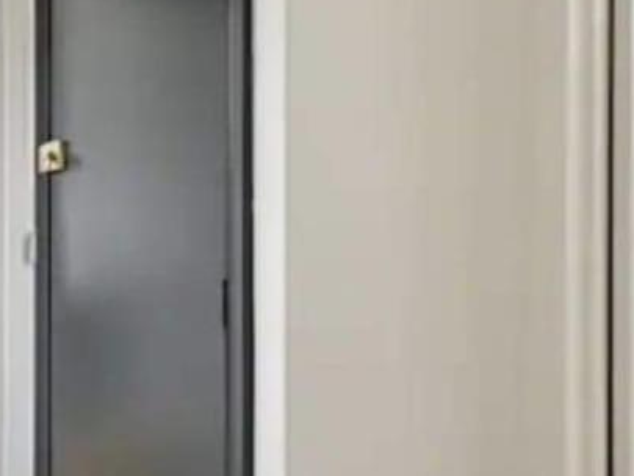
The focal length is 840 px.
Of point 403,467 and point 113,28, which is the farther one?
point 113,28

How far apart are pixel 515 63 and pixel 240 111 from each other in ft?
1.97

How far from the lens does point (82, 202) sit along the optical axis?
2.07 m

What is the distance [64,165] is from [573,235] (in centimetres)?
126

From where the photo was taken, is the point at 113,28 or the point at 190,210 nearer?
the point at 190,210

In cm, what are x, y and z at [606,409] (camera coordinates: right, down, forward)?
(56, 34, 166)

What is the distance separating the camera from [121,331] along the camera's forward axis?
1.88 metres

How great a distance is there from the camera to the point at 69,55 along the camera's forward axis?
7.06 ft

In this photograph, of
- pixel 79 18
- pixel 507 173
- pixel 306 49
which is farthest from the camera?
pixel 79 18

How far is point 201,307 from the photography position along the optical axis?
159cm

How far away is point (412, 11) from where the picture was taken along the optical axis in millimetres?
1569

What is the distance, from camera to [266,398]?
4.67 ft

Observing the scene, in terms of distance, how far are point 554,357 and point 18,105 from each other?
160cm

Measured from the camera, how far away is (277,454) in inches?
54.7

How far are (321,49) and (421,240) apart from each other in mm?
396

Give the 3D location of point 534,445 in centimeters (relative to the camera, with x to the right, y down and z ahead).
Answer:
(43, 41, 167)

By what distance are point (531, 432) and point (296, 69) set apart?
2.81 feet

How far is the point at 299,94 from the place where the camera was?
1.42m

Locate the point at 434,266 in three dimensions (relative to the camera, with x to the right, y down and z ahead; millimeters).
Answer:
(218, 56, 1586)

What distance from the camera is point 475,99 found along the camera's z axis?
5.46 feet

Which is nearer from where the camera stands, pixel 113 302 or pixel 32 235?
pixel 113 302

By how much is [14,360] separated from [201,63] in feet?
3.83

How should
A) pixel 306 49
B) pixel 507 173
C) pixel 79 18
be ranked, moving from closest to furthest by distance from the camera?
pixel 306 49 < pixel 507 173 < pixel 79 18
